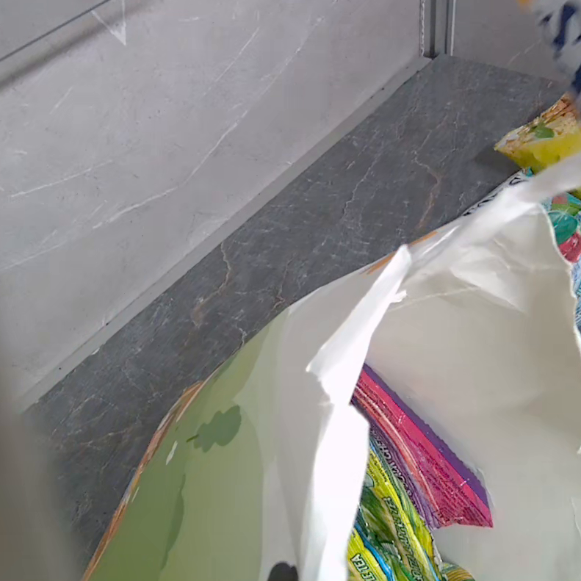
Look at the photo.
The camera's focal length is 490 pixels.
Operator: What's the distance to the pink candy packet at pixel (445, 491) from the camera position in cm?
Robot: 26.2
